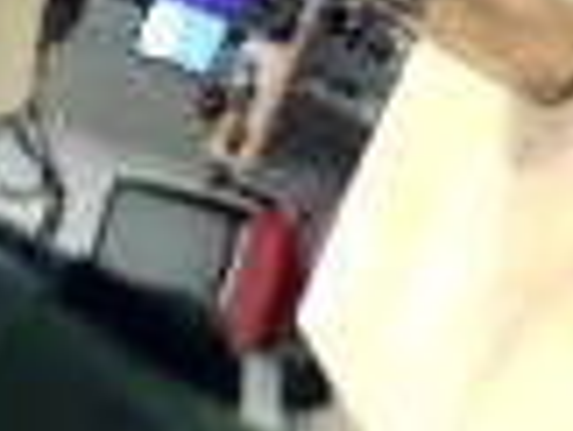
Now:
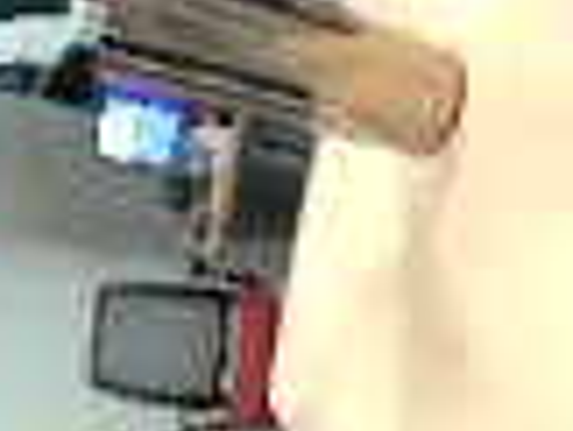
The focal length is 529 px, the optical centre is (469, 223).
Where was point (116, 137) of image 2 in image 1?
[161, 36]
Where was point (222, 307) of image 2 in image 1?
[234, 223]
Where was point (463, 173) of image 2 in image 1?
out of view
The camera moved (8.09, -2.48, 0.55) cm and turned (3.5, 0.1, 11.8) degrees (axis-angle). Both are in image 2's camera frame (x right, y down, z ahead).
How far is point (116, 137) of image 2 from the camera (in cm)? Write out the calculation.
Same point in image 1: (161, 36)
Lens distortion: too large to triangulate
Estimated depth: about 187.1 cm
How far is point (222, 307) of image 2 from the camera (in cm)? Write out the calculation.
Same point in image 1: (234, 223)
Lens distortion: too large to triangulate
Estimated depth: about 197.1 cm
